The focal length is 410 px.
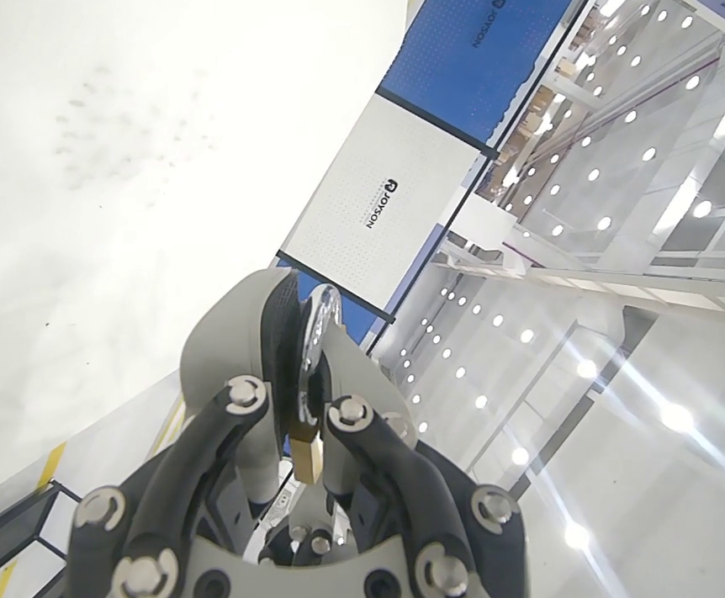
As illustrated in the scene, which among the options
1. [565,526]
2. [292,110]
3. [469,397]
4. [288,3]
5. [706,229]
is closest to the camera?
[288,3]

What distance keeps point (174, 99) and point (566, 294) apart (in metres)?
9.856

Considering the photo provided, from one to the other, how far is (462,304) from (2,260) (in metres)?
10.965

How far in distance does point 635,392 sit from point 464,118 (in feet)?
23.450

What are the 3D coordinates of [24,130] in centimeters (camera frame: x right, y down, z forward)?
(-13.2, -6.7, 13.9)

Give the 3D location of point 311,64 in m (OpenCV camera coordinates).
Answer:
(-0.045, -0.210, 0.359)

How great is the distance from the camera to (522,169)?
34.639ft

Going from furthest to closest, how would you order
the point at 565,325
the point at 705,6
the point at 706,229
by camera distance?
1. the point at 565,325
2. the point at 706,229
3. the point at 705,6

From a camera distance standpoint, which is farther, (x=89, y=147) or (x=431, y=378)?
(x=431, y=378)

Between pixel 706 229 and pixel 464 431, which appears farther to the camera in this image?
pixel 464 431

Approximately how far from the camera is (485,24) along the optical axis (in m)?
2.953

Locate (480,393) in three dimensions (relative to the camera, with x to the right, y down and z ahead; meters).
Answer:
(2.742, 2.201, 9.713)

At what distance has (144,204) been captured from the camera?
0.801 feet

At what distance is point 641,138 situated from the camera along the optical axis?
25.941 feet

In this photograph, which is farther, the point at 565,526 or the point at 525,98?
the point at 565,526

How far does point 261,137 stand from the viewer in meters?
0.350

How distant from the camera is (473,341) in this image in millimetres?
10430

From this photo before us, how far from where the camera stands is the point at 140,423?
9.251 feet

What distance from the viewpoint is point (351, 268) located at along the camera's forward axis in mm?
3321

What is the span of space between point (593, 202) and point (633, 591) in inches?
276.45

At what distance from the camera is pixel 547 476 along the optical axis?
8.271 meters

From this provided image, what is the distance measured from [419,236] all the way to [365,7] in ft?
9.455

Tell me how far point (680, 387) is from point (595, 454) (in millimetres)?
1893
